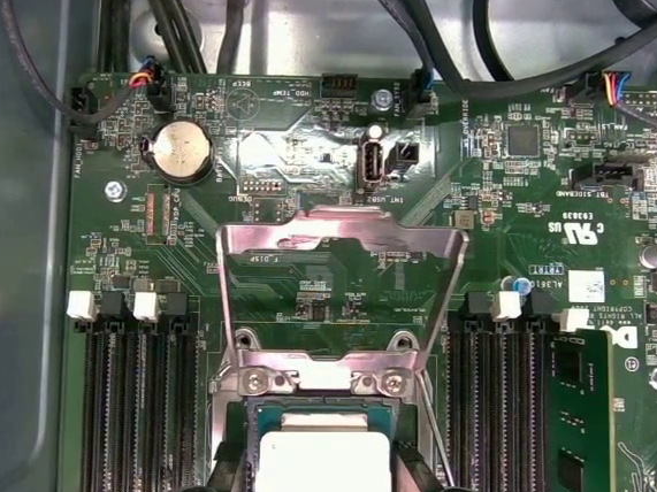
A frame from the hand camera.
Operator: In the robot's view, is the chip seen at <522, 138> narrower than 2.3 cm? True or false?
Robot: true
Operator: Keeping the camera still, which direction would the chip have to move to be centred left-to-right in the image? Answer left or right.
Robot: left
Operator: Picture the camera frozen in place: which way must the green board seen at <497, 161> move to reach the horizontal centre of the image?
Robot: left
